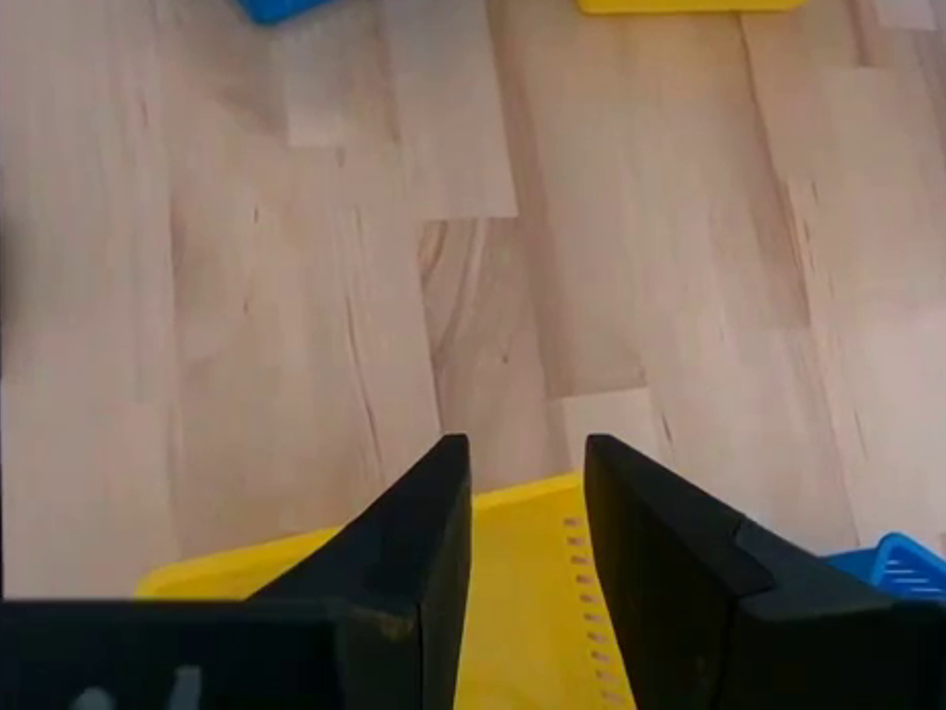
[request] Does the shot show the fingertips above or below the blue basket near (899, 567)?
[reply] above
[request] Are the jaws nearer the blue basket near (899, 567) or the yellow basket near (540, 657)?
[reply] yellow basket
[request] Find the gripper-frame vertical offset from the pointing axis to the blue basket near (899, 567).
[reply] down: 10.3 cm
